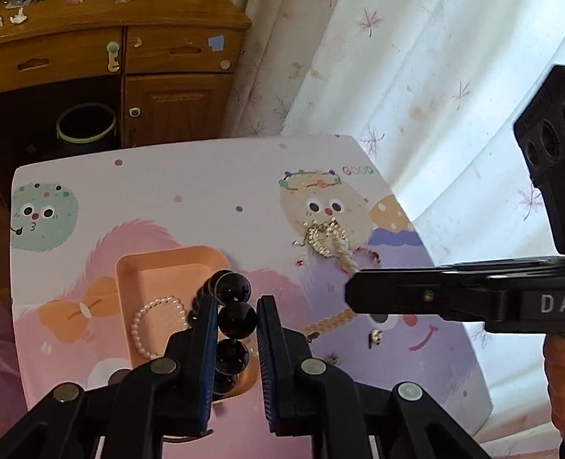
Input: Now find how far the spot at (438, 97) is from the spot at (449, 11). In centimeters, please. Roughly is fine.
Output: About 16 centimeters
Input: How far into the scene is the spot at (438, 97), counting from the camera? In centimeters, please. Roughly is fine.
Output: About 46 centimeters
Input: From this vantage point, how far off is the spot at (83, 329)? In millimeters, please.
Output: About 292 millimeters
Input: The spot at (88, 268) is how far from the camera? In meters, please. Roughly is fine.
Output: About 0.33 meters
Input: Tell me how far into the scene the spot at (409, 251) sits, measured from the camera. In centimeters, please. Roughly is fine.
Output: About 55 centimeters
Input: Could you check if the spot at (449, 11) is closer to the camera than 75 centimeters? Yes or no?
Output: Yes
